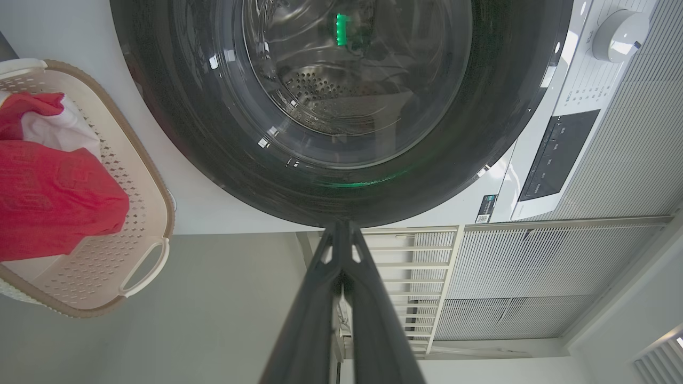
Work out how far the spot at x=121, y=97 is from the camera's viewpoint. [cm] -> That's 34.2 cm.
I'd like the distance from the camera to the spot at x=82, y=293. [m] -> Depth: 0.327 m.
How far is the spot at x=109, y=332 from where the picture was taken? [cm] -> It's about 48.1 cm away.
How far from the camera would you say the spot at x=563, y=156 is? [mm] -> It's about 379 mm away.
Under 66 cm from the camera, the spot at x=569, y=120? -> yes
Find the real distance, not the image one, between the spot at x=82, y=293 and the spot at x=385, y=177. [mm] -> Best guess: 438 mm.
